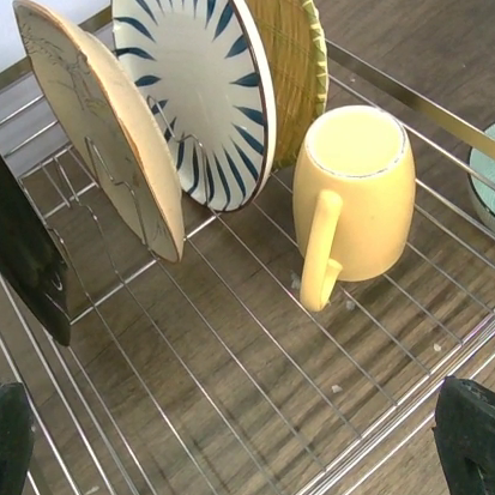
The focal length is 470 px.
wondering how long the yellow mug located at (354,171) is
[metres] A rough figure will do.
0.12 m

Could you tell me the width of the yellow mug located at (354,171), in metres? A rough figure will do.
0.07 m

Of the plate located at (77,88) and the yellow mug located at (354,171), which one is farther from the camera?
the plate

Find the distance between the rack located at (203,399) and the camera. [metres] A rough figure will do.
0.34 m

